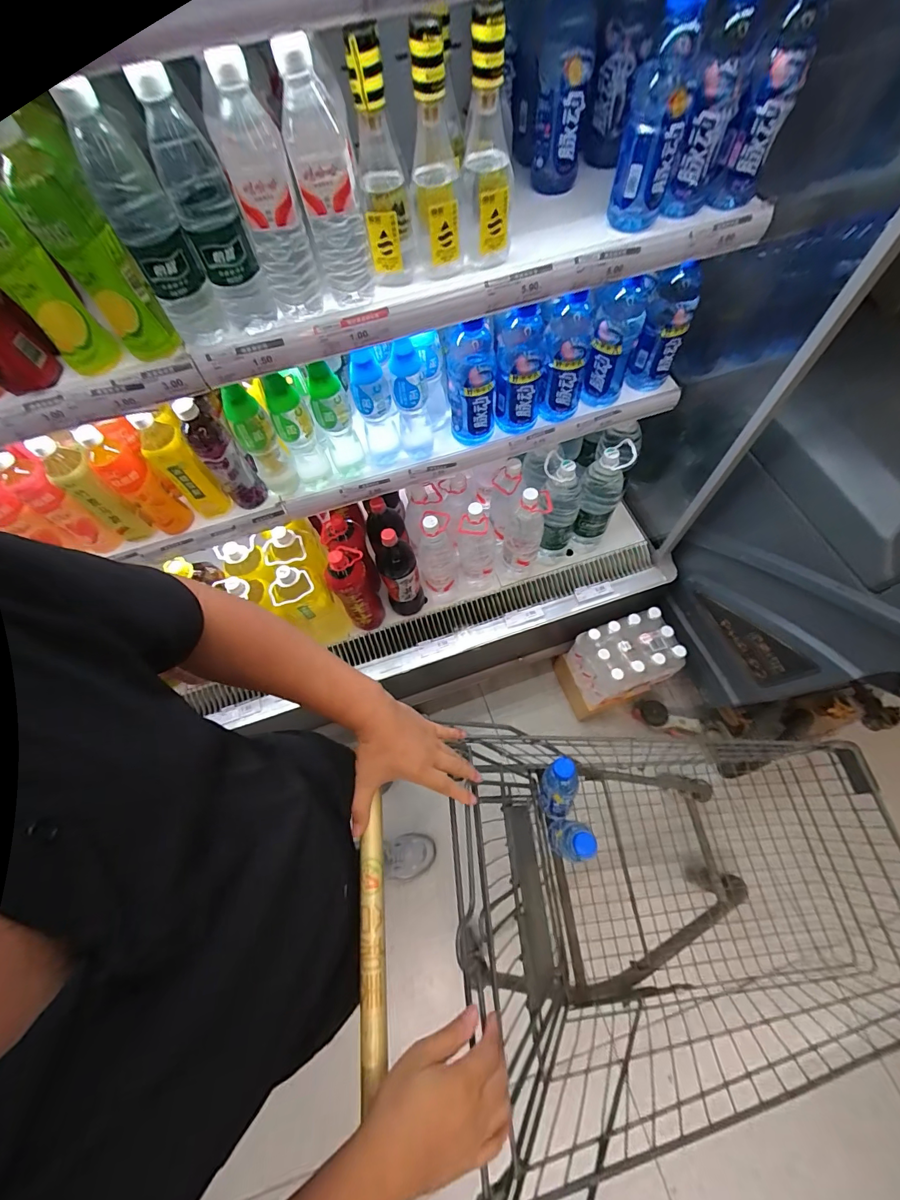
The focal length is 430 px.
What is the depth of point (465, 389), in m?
0.762
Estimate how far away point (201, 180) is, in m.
0.449
